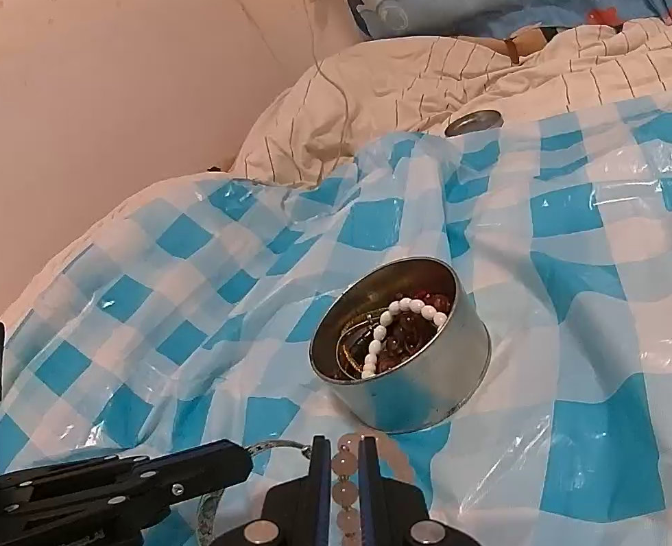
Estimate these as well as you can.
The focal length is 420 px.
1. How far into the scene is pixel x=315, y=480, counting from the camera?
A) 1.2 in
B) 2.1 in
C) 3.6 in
C)
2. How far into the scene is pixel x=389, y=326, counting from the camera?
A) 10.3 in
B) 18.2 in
A)
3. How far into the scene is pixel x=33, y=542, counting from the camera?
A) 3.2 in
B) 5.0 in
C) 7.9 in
A)
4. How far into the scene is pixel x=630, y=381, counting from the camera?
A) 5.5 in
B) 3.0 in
A)
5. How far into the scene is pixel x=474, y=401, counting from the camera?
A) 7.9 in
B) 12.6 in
A)
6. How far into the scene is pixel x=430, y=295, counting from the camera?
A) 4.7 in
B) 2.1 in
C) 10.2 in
C)
